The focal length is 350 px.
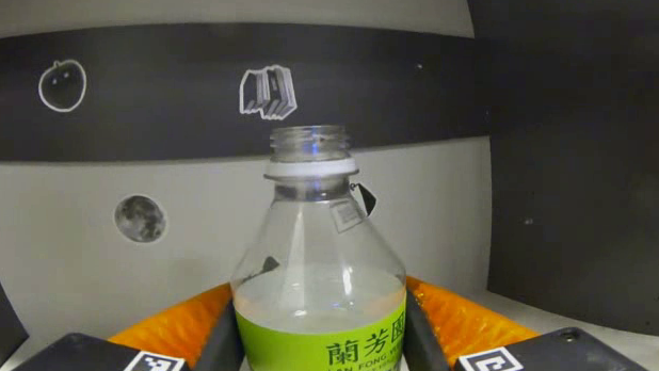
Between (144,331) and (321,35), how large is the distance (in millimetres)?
260

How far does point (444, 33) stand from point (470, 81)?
62mm

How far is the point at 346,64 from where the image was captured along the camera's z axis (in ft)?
0.865

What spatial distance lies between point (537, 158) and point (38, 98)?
430 mm

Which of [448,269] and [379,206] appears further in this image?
[448,269]

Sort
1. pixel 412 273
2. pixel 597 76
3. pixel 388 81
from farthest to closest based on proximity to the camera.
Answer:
pixel 412 273 → pixel 388 81 → pixel 597 76

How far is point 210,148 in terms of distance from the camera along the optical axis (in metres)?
0.239

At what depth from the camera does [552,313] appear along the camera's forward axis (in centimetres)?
27.4

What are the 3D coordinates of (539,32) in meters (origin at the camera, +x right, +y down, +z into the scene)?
(0.190, -0.142, 0.233)

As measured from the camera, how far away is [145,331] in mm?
98

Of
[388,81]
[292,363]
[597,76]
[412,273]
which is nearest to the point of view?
[292,363]

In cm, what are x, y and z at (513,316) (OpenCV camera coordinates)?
(19.1, 16.9, 30.3)

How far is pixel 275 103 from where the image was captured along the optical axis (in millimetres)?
250

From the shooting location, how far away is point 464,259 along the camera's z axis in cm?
34.2

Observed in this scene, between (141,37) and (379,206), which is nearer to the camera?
(141,37)

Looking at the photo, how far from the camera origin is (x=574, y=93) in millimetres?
219

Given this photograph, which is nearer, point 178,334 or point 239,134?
point 178,334

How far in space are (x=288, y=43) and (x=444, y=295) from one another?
22.8 centimetres

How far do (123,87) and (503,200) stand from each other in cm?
36.9

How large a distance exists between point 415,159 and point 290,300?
0.747 feet

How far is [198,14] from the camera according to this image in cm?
21.9

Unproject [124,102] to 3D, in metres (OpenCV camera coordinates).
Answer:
(-0.152, -0.062, 0.212)

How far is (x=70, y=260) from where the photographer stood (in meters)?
0.215
